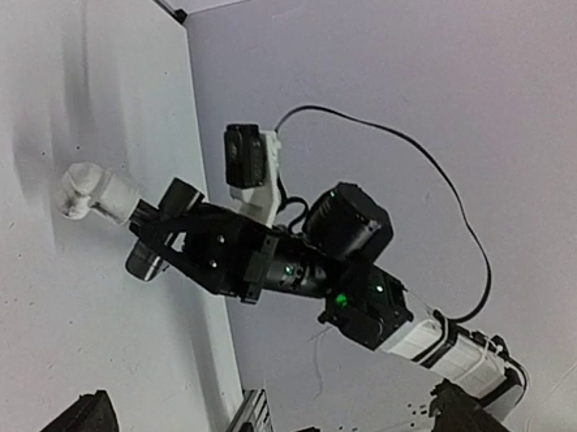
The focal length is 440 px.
What depth does the camera see pixel <377, 122> at?
A) 36.6 cm
B) 75.7 cm

B

From the camera, how far is pixel <317, 342>?
A) 79.5 cm
B) 36.9 cm

A

Need depth of pixel <76, 280> from the camera.
A) 18.1 cm
B) 36.8 cm

B

Would you say pixel <395, 42> or pixel <296, 256> is farther from the camera?
A) pixel <395, 42>
B) pixel <296, 256>

A

Distance from pixel <395, 42> to pixel <317, 342>?
A) 15.7 cm
B) 24.1 cm
C) 56.6 cm
D) 36.9 cm

C

Say how far pixel <296, 256> is from pixel <309, 234>.
A) 0.5 cm
B) 1.6 cm
C) 0.9 cm
D) 2.8 cm

D

